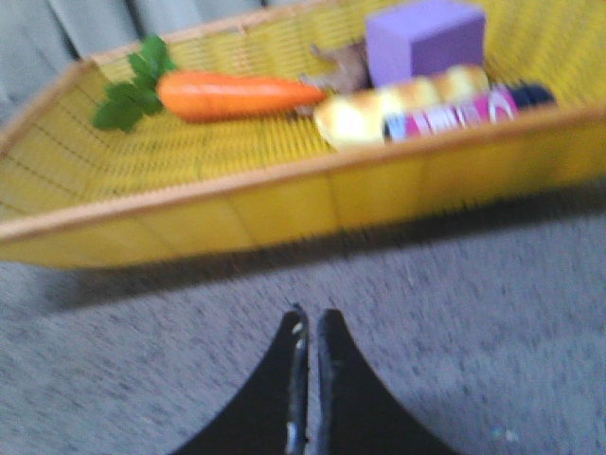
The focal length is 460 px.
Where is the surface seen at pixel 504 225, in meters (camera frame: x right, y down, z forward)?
(0.101, 0.004, 0.239)

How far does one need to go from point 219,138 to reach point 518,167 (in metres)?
0.24

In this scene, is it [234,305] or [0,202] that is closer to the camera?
[234,305]

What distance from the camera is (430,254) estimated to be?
23.4 cm

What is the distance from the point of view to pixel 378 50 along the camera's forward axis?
33.9 centimetres

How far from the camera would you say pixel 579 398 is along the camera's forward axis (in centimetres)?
16.4

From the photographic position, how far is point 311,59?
41.8 cm

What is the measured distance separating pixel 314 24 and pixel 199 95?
12.3 cm

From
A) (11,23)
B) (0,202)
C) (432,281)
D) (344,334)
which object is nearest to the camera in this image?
(344,334)

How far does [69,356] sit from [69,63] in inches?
18.65

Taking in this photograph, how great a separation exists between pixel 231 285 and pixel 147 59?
10.23 inches

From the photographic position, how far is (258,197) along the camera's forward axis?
204 mm

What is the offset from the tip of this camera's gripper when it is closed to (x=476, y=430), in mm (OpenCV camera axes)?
(59, 42, 46)

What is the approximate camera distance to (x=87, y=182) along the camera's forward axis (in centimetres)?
34.0

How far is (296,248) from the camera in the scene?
260 mm

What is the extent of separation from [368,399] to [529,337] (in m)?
0.14

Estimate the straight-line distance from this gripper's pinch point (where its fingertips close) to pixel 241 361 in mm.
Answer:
102

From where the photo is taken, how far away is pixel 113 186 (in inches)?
13.38

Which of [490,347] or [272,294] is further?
[272,294]

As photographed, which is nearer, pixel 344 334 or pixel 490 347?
pixel 344 334

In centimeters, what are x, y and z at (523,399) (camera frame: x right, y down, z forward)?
(7.8, 6.5, 16.8)

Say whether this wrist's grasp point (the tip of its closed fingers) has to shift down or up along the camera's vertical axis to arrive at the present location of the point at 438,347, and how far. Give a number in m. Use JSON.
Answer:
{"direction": "down", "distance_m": 0.022}

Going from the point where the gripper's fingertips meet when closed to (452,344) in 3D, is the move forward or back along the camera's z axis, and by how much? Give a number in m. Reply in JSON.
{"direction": "forward", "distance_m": 0.075}

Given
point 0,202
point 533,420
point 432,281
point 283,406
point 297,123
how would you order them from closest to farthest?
point 283,406 < point 533,420 < point 432,281 < point 0,202 < point 297,123

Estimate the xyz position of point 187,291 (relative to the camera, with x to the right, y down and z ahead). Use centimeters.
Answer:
(-6.5, 4.0, 25.2)

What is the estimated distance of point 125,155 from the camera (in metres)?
0.38

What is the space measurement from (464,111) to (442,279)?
8.2cm
